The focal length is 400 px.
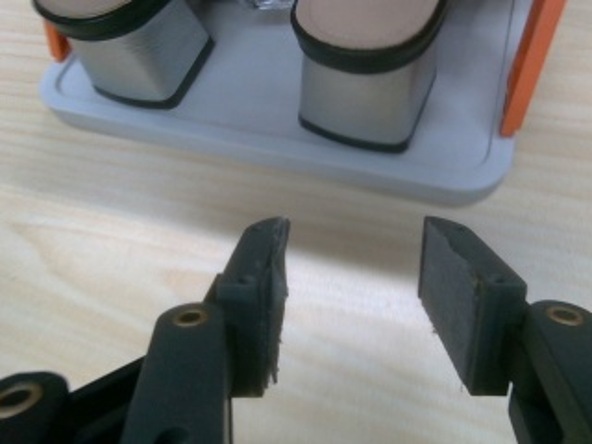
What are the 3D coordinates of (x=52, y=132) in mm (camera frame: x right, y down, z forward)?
(-132, -49, 224)

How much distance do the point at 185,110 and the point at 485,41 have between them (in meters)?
0.149

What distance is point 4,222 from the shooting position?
205mm

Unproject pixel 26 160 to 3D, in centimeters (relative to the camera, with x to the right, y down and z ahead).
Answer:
(-14.2, -3.3, 21.9)

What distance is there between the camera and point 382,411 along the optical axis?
14.4 centimetres

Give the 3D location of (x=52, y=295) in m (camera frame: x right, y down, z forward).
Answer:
(-0.108, 0.033, 0.184)

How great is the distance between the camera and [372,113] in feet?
0.505

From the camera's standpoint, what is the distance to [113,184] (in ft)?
0.668

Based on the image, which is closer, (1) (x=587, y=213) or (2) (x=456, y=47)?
(1) (x=587, y=213)

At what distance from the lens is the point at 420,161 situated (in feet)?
0.549

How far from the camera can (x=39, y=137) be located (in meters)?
0.224

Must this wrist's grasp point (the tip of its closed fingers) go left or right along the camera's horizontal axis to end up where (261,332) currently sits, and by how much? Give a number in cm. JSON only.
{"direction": "left", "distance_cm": 2.1}

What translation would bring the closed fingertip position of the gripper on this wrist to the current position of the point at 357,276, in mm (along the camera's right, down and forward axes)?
(11, 16, 53)

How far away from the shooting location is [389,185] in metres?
0.172

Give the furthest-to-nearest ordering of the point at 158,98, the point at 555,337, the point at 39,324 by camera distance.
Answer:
the point at 158,98 → the point at 39,324 → the point at 555,337

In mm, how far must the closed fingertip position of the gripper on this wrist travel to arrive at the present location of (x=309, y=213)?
69

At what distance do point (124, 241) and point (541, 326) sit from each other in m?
0.174

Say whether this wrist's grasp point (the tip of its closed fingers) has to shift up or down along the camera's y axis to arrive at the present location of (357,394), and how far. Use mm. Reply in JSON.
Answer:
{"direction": "down", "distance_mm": 58}

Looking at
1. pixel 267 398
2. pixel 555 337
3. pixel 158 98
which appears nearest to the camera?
pixel 555 337

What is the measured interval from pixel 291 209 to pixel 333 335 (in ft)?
0.191

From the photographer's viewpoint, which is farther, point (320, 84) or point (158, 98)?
point (158, 98)

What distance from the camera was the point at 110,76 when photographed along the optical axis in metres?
0.196

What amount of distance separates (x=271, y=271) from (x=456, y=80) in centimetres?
14.8

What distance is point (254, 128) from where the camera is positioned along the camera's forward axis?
18.9 cm

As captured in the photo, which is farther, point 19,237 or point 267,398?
point 19,237

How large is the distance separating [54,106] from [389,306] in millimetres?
197

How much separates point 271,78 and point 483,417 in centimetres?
17.2
